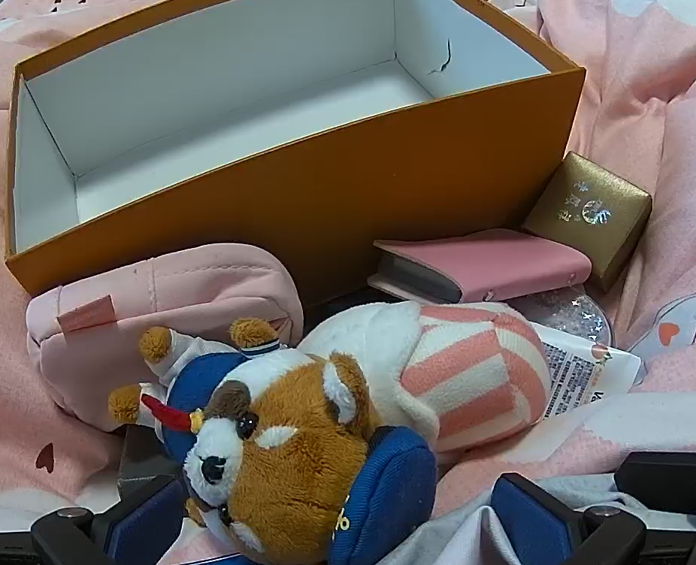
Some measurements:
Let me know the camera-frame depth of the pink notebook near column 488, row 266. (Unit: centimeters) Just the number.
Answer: 27.5
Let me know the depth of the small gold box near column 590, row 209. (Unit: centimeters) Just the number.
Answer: 30.9
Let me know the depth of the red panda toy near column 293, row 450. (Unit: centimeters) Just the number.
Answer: 15.5
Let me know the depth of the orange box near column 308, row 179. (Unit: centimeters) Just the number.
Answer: 24.3
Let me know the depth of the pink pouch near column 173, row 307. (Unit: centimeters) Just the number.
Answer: 21.4
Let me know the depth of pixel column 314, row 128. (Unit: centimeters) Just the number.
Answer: 41.9
